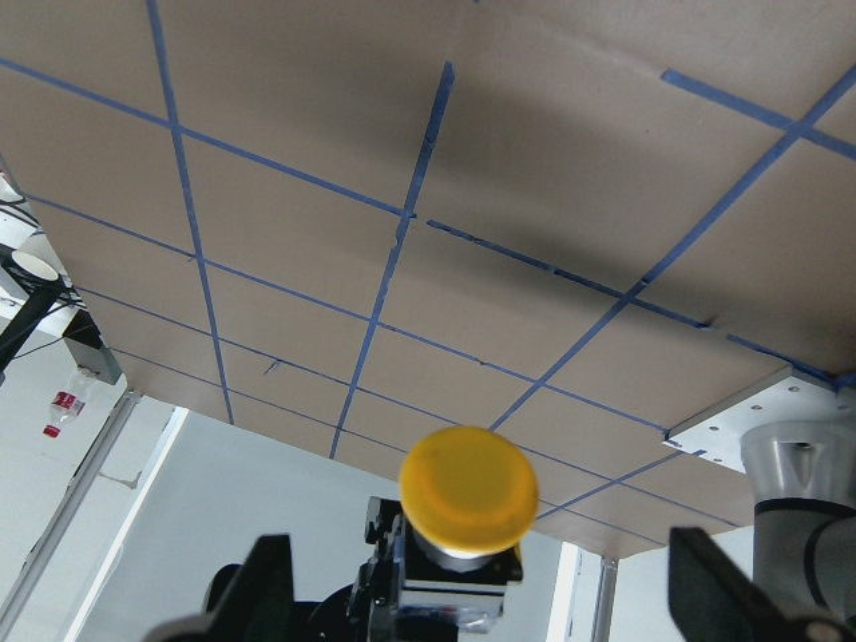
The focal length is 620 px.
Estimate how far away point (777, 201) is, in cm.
48.1
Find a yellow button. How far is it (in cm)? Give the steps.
Location: (468, 482)
Edges: (400, 490), (537, 490)
Size in pixels = 537 - 400 = 137 px
True size ~ 4.0 cm
Distance from the camera = focal length * true size / size in pixels = 620 * 4.0 / 137 = 18.1 cm
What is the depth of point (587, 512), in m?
1.256
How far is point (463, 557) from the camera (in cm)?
18.4
